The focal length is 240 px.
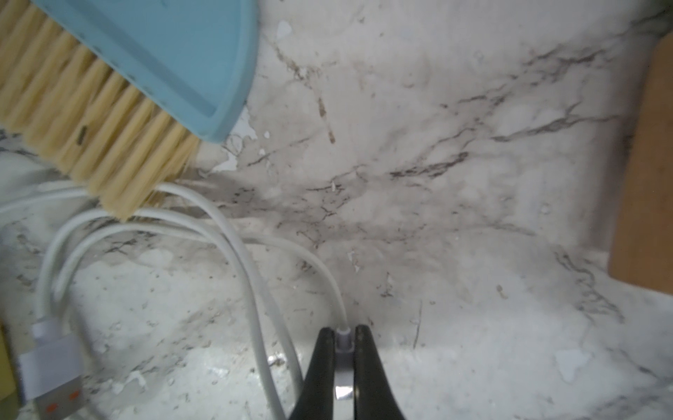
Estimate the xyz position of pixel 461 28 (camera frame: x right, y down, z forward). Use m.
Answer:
(0.045, -0.062, 0.086)

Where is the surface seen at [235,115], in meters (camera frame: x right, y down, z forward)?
(-0.037, -0.031, 0.085)

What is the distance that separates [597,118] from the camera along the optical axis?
9.0cm

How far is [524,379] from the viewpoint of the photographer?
0.102m

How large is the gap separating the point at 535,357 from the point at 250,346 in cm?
12.2

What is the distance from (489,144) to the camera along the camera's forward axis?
0.298 ft

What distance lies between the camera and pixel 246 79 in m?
0.082

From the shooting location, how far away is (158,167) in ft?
0.274

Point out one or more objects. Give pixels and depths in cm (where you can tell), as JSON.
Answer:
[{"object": "blue brush", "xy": [145, 54], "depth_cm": 7.8}, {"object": "white cable plug", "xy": [343, 347]}]

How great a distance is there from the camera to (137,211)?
0.289 feet

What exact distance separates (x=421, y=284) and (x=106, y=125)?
0.128 m

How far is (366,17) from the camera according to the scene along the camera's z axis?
0.280 ft

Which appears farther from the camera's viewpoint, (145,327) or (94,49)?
(145,327)

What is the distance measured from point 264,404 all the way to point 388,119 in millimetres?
124

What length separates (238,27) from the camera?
0.078 metres

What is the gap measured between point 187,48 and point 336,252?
85 millimetres

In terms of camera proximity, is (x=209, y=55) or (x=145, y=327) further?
(x=145, y=327)
